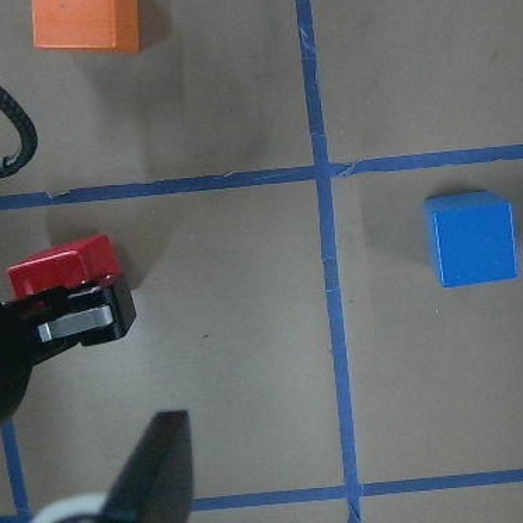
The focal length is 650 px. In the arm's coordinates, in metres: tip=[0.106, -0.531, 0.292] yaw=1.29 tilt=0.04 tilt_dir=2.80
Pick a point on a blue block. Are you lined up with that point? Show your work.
Blue block: pixel (471, 250)
Spot straight below the gripper: (354, 238)
Gap right in the image ≈ 0.072 m
Gap up in the image ≈ -0.001 m
Image right, in the arm's axes = (cos(yaw), sin(yaw)) = (cos(1.29), sin(1.29)) = (0.277, 0.961)
Image up, in the arm's axes = (-sin(yaw), cos(yaw)) = (-0.961, 0.277)
Move = gap right · image right + gap up · image up = 0.072 · (0.277, 0.961) + (-0.001) · (-0.961, 0.277) = (0.021, 0.069) m
Goal = tip + move = (0.106, -0.531) + (0.021, 0.069) = (0.127, -0.462) m
Length of the move = √(0.021² + 0.069²) = 0.072 m
Lined up (within 0.02 m)? 0.072 ≥ 0.02, so no
